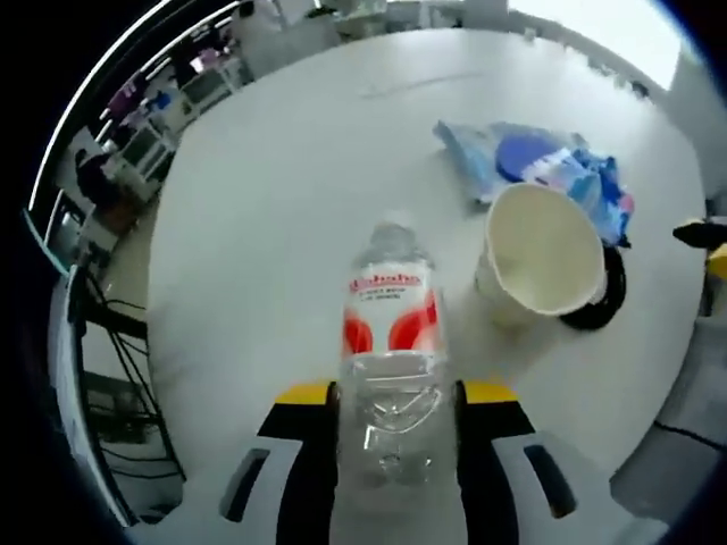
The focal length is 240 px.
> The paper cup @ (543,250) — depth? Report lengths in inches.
Roughly 5.1 in from the viewpoint.
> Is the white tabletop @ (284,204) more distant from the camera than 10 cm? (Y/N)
Y
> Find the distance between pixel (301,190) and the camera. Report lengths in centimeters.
Roughly 23.7 cm from the viewpoint.
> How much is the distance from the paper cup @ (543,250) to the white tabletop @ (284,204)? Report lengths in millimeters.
241 mm
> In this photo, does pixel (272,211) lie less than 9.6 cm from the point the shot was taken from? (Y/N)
N
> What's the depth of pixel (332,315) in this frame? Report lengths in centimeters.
About 18.1 cm.
